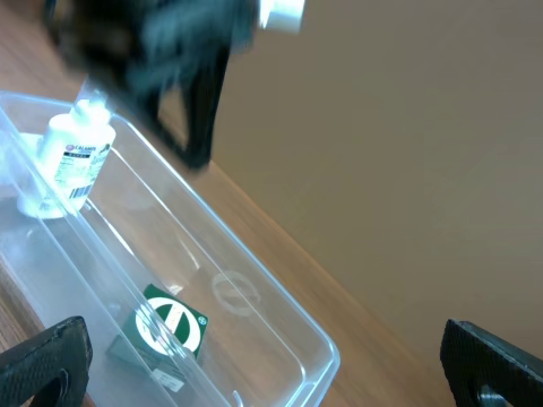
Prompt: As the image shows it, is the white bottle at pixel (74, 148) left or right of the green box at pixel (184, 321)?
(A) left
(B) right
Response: (A) left

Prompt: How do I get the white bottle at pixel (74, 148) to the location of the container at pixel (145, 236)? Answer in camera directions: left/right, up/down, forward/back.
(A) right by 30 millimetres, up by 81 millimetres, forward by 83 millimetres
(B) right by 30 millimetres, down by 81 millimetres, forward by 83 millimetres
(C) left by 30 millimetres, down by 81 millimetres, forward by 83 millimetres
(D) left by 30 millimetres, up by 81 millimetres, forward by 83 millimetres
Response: (B) right by 30 millimetres, down by 81 millimetres, forward by 83 millimetres

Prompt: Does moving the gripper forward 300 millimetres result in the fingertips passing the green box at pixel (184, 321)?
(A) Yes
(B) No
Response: (A) Yes

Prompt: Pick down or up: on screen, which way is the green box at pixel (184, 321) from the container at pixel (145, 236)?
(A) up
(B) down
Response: (B) down

